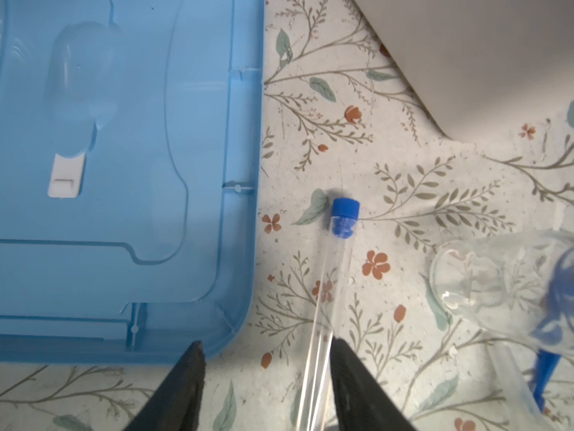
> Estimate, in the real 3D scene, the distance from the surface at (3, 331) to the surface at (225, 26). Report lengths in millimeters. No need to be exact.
227 mm
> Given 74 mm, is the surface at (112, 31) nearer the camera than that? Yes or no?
No
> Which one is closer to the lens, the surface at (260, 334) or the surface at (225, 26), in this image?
The surface at (260, 334)
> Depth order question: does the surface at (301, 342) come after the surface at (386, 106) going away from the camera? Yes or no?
No
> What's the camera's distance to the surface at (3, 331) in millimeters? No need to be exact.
126 mm
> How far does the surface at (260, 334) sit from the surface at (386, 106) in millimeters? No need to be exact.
161 mm
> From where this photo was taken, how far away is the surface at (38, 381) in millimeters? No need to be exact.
130 mm
